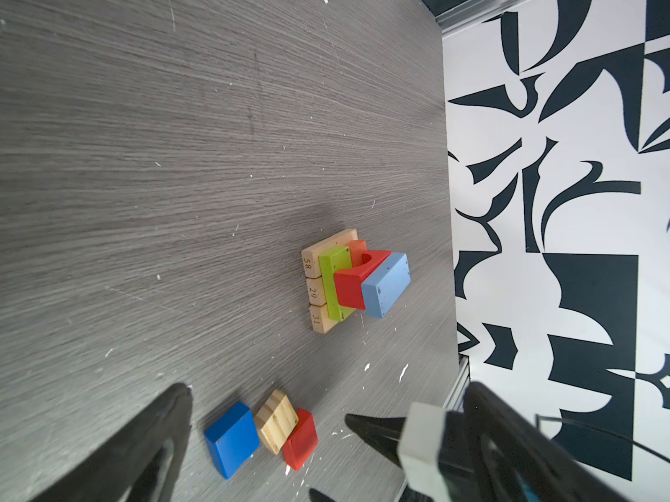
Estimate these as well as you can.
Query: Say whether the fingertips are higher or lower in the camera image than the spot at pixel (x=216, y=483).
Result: higher
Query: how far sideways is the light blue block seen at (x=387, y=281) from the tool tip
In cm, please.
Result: 5 cm to the right
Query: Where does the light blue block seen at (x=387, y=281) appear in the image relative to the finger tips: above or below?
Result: above
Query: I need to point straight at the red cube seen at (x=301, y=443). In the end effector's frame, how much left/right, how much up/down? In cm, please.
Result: 2 cm to the left, 16 cm down
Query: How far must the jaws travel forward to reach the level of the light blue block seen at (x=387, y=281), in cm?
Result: 13 cm
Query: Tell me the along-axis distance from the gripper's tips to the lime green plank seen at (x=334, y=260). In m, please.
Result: 0.16 m
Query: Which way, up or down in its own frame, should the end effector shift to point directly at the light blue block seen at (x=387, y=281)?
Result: down
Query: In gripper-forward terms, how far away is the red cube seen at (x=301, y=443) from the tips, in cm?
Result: 8 cm
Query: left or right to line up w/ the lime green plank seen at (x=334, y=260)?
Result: right
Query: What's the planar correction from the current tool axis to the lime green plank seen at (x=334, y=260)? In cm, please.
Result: 1 cm to the right, 4 cm down
